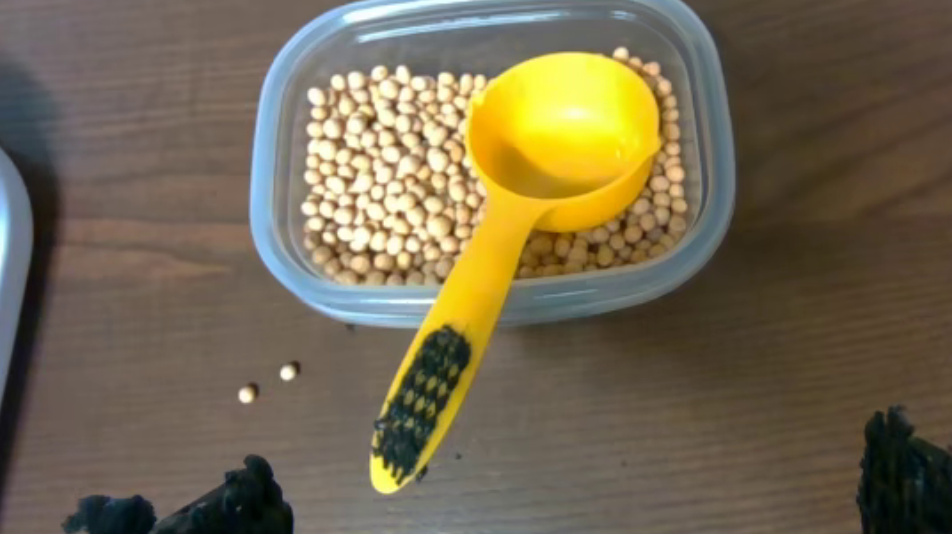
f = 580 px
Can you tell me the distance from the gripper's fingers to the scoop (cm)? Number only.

16

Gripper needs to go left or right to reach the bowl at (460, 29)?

left

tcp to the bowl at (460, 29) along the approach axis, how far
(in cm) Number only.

16

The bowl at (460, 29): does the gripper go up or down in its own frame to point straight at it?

up

